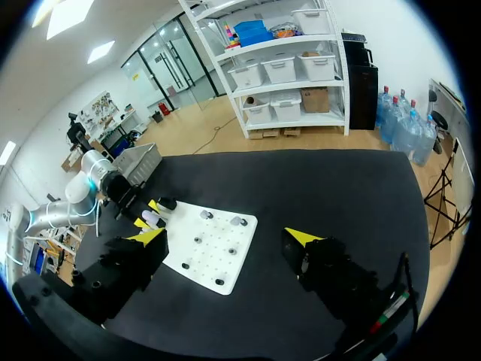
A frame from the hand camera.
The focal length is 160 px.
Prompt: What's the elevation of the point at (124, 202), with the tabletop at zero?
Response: 91 mm

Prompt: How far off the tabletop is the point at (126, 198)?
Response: 92 mm

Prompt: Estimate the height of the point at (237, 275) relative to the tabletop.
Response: 0 mm

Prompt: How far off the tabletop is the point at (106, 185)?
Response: 162 mm

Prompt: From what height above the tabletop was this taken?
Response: 272 mm

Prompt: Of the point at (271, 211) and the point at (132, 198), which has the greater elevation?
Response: the point at (132, 198)

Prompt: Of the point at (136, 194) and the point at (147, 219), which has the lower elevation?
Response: the point at (147, 219)

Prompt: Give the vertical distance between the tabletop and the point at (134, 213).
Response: 56 mm

